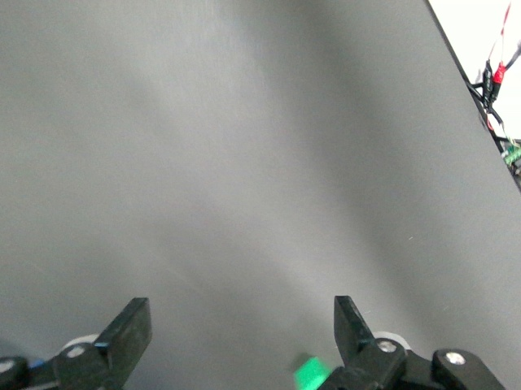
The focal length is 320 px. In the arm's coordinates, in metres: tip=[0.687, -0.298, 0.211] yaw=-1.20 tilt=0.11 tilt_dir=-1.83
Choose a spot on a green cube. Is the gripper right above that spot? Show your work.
Green cube: at (309, 374)
Where the gripper would land: (237, 222)
Offset right in the picture: about 0.088 m
Offset up in the picture: about -0.208 m
Picture right, in the arm's axes = (cos(yaw), sin(yaw)) = (cos(-1.20), sin(-1.20)) = (0.362, -0.932)
Picture up, in the arm's axes = (-sin(yaw), cos(yaw)) = (0.932, 0.362)
Move = offset right * picture right + offset up * picture up = 0.088 * (0.362, -0.932) + (-0.208) * (0.932, 0.362) = (-0.162, -0.157) m
Goal = tip + move = (0.687, -0.298) + (-0.162, -0.157) = (0.525, -0.455) m
Distance to move = sqrt((-0.162)^2 + (-0.157)^2) = 0.226 m
Lined up (within 0.02 m)? 0.226 >= 0.02, so no
